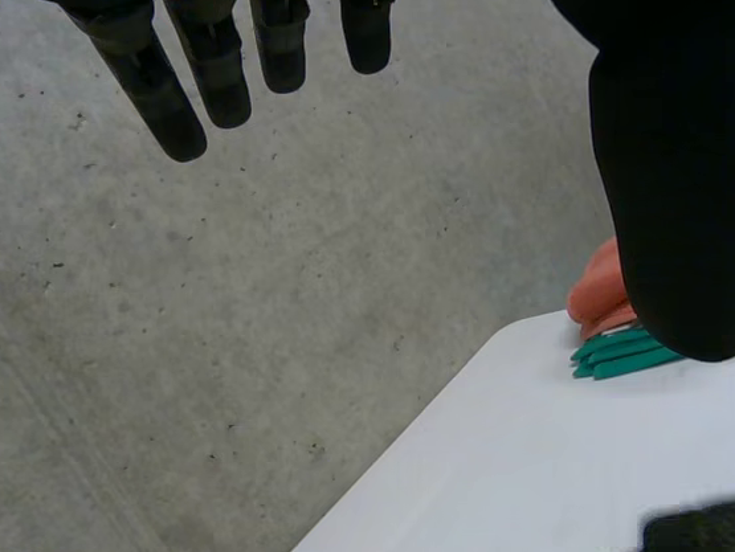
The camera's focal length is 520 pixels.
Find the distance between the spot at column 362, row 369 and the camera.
74.5 cm.
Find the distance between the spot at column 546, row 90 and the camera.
120.8 cm.
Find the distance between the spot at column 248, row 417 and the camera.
63.7 cm.
